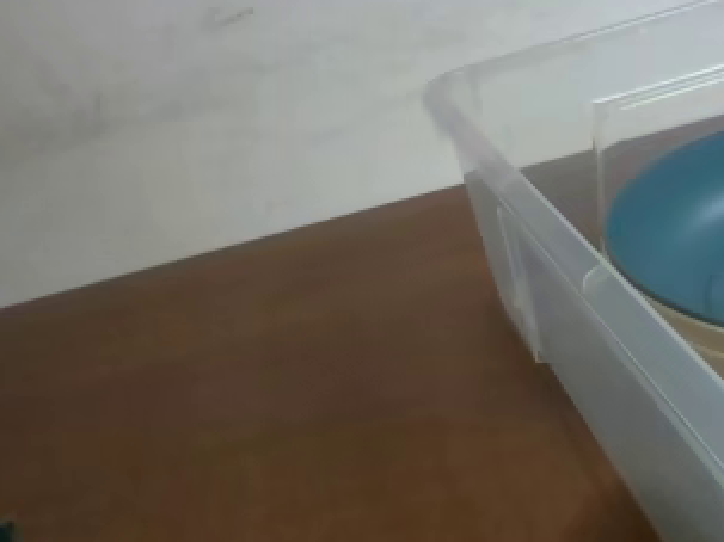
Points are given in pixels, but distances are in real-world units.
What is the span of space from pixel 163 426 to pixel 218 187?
23.7 cm

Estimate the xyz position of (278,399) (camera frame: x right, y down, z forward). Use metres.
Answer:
(-0.046, 0.072, 0.435)

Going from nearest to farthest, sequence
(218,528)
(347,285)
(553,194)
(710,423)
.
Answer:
(710,423) < (218,528) < (553,194) < (347,285)

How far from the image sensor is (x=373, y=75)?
0.592m

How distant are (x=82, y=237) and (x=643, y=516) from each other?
0.488 meters

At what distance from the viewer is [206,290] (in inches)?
22.99

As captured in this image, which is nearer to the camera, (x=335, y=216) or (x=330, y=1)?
(x=330, y=1)

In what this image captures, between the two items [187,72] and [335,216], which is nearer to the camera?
[187,72]

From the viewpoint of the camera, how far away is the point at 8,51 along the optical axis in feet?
1.858

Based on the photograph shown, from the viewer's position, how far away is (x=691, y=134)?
44.6 cm

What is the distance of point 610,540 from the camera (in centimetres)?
29.5

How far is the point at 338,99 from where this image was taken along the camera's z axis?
1.964ft

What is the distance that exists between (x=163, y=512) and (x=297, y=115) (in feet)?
1.076

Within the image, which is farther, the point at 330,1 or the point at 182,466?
the point at 330,1

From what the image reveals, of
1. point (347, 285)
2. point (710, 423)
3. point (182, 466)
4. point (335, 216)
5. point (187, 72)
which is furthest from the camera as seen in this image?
point (335, 216)

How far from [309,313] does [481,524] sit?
0.729 feet

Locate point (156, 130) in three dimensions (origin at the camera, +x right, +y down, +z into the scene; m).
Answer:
(-0.154, -0.106, 0.599)

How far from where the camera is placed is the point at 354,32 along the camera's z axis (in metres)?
0.577

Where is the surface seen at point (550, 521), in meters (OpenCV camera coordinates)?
(0.077, 0.102, 0.311)

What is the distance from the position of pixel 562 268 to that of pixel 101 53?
0.448m

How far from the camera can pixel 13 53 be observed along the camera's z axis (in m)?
0.567

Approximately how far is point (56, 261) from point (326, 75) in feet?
0.871

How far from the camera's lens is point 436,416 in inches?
15.22
